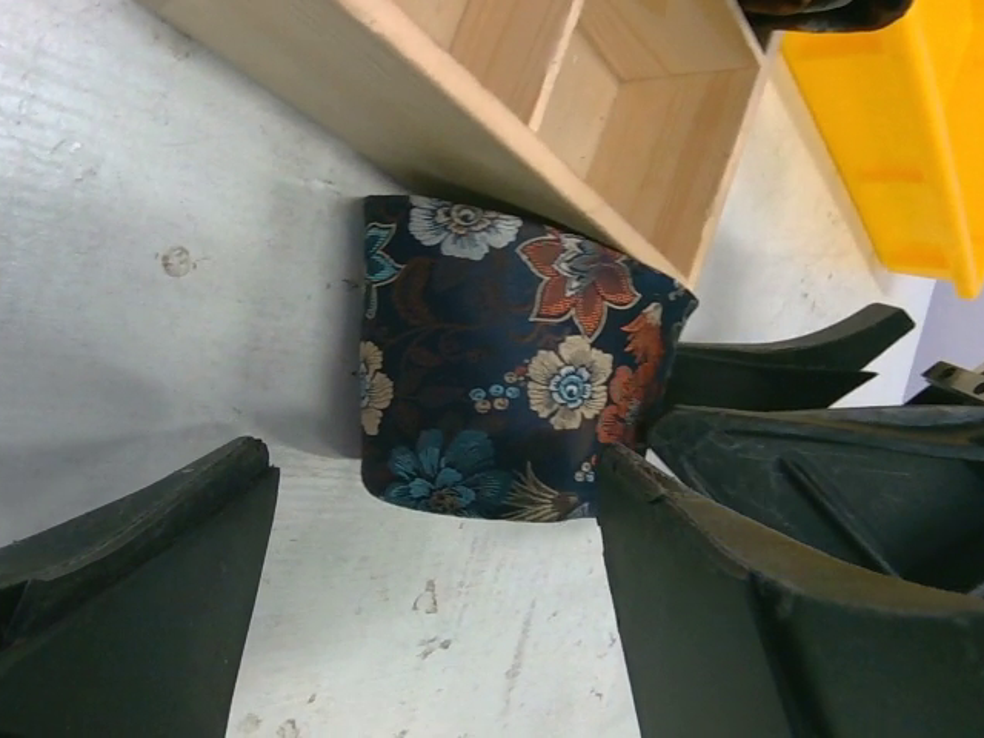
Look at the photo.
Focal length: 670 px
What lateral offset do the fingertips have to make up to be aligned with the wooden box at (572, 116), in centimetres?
right 4.4
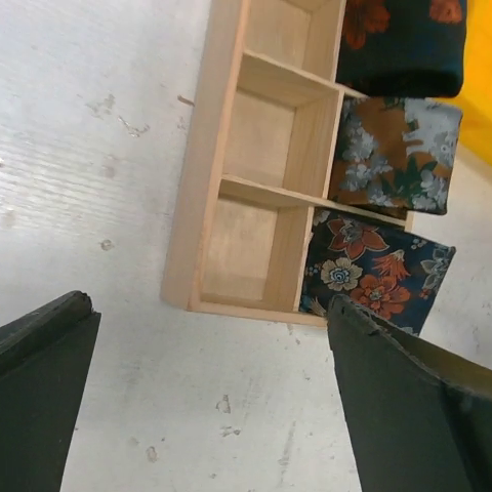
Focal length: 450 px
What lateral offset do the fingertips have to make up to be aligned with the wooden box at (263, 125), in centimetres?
right 3.2
